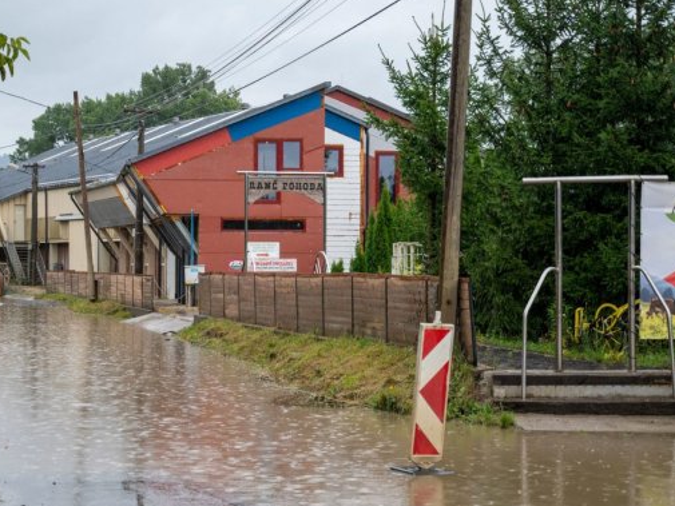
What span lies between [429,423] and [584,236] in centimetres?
1042

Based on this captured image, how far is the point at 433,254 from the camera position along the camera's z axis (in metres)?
27.1

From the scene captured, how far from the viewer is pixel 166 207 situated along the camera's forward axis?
52.5 meters

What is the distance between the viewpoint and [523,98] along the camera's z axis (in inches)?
908

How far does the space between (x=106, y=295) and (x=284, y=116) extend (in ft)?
38.1

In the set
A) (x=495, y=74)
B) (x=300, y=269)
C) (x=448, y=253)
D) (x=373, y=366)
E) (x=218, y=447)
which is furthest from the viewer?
(x=300, y=269)

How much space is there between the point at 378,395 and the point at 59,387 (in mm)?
5800

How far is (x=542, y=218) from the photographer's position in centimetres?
2285

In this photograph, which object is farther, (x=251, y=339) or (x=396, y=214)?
(x=396, y=214)

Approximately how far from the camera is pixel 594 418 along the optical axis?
620 inches

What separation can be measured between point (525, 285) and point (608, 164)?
2791 millimetres

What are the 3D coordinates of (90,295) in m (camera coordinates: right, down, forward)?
(-11.41, 1.97, 61.21)

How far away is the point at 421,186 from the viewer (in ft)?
89.9

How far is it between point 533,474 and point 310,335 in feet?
46.0

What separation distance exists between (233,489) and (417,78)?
709 inches

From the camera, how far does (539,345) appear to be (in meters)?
22.0

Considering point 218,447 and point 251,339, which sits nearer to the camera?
point 218,447

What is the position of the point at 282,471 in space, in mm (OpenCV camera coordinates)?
(-508, 2029, 12342)

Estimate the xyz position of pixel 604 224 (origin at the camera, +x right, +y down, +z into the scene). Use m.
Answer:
(4.37, -0.46, 21.90)

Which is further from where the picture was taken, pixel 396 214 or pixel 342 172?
pixel 342 172

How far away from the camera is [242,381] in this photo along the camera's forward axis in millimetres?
22477

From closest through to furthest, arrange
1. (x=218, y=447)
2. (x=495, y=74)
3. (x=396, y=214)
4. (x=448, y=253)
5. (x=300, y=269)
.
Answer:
(x=218, y=447)
(x=448, y=253)
(x=495, y=74)
(x=396, y=214)
(x=300, y=269)

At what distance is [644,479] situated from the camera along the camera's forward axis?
38.3 ft
